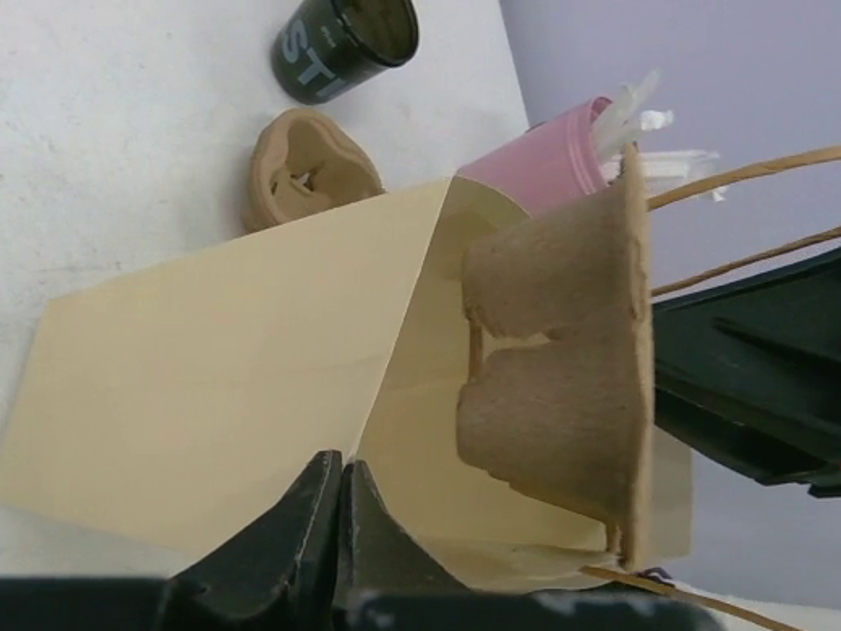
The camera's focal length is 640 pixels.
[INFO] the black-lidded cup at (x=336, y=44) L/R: left
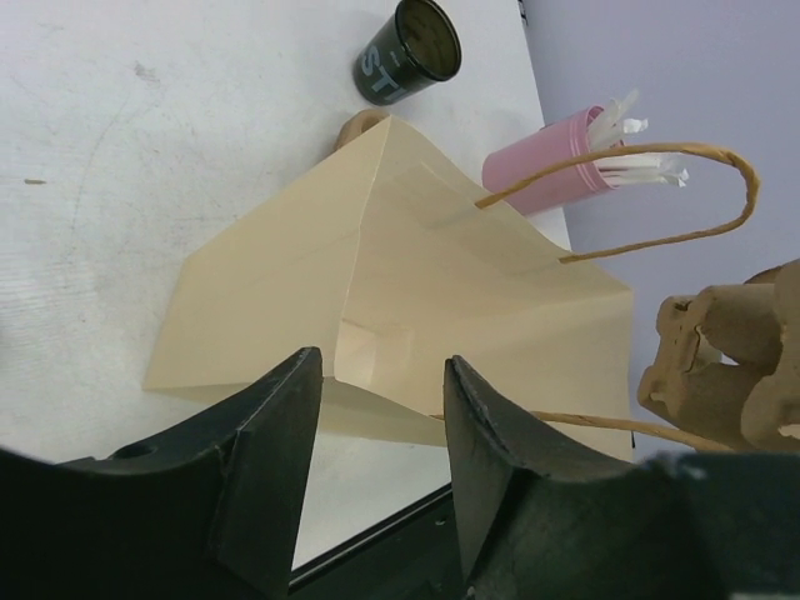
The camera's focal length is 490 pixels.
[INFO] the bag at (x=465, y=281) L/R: right
